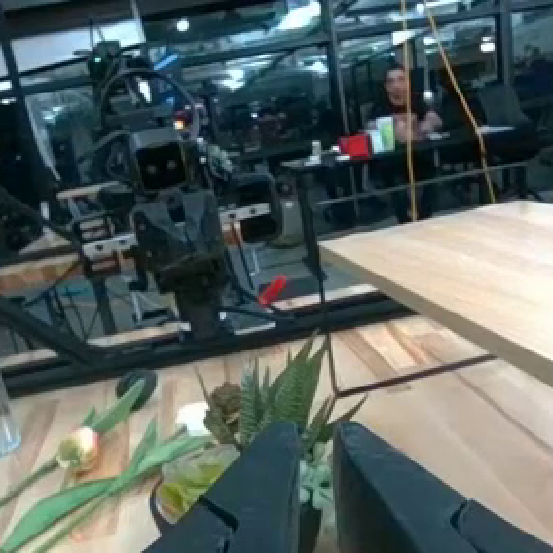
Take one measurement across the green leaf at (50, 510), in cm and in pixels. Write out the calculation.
Actual size: about 8.0 cm
Endpoints: (6, 539), (99, 479)
Size in the image = sqrt((99 - 6)^2 + (539 - 479)^2) = 111 px
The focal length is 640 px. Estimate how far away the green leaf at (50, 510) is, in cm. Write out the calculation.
Depth = focal length * actual size / size in the image = 640 * 8.0 / 111 = 46.1 cm
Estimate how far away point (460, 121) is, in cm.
398.9
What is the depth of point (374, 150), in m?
3.655
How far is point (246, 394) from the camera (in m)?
0.372
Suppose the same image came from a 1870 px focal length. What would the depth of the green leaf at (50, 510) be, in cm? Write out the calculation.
Depth = focal length * actual size / size in the image = 1870 * 8.0 / 111 = 134.8 cm
